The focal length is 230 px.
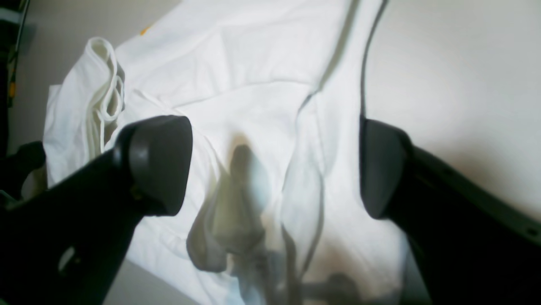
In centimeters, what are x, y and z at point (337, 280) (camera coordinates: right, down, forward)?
(3.2, 6.1, 11.1)

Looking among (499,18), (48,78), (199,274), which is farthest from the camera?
(48,78)

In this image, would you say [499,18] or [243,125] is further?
[243,125]

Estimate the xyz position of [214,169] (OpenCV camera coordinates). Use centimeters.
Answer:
(-3.8, 1.1, 15.5)

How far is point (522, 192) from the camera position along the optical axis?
75 mm

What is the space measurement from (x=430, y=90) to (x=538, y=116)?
0.031 meters

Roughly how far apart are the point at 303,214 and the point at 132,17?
240 mm

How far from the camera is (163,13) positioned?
18.9 cm

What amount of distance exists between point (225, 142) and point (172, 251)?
0.102 m

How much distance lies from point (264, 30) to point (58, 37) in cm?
38.6

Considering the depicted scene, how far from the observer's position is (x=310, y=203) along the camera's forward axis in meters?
0.116

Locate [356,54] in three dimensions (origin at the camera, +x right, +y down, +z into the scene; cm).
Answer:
(3.9, -4.4, 10.4)

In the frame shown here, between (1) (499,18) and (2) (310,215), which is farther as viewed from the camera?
(2) (310,215)

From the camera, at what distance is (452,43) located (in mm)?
84

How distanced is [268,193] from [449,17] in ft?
0.362

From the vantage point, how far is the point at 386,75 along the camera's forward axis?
0.316 ft

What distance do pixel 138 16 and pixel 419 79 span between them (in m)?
0.237

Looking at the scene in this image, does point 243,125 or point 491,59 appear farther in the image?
point 243,125

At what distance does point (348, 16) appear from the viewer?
0.347 ft

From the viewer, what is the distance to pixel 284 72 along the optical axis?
12.5 cm

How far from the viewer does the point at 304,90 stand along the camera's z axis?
0.389 feet

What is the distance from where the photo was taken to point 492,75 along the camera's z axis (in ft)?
0.256

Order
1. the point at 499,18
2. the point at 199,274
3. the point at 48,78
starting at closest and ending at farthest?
1. the point at 499,18
2. the point at 199,274
3. the point at 48,78
